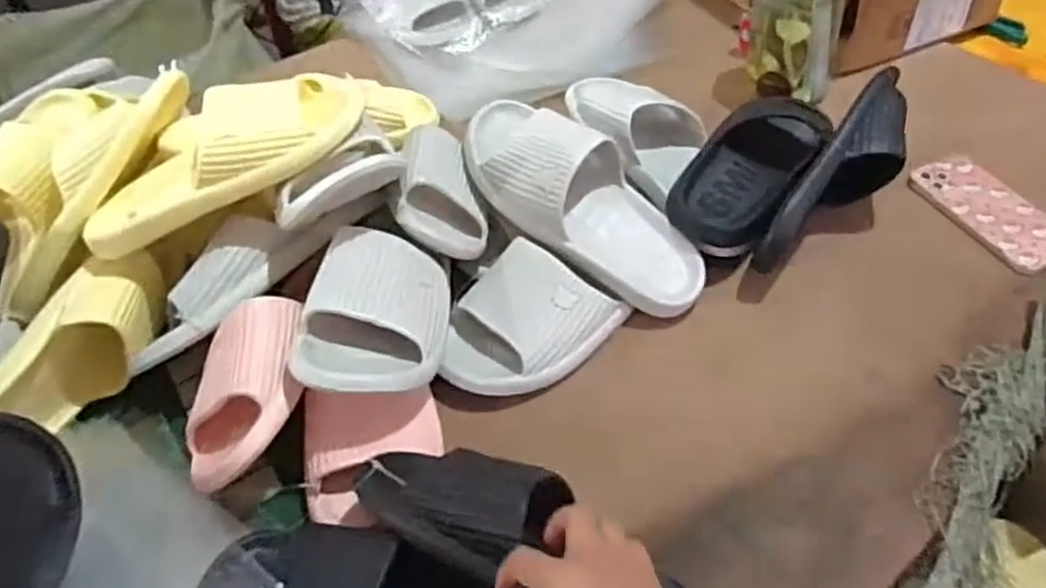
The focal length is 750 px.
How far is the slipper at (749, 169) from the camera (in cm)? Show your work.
Opposite edges: (803, 104), (701, 253)
True size across the view ≈ 18.8 cm
Size in the image = √((803 − 701)² + (253 − 104)²) = 181 px
Distance = focal length × true size ÷ size in the image = 750 × 18.8 ÷ 181 = 77.9 cm
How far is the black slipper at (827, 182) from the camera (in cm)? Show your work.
Opposite edges: (899, 71), (758, 273)
True size across the view ≈ 24.1 cm
Size in the image = √((899 − 758)² + (273 − 71)²) = 246 px
Distance = focal length × true size ÷ size in the image = 750 × 24.1 ÷ 246 = 73.5 cm
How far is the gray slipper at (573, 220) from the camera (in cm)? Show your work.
Opposite edges: (468, 122), (706, 281)
True size across the view ≈ 27.0 cm
Size in the image = √((706 − 468)² + (281 − 122)²) = 286 px
Distance = focal length × true size ÷ size in the image = 750 × 27.0 ÷ 286 = 70.8 cm
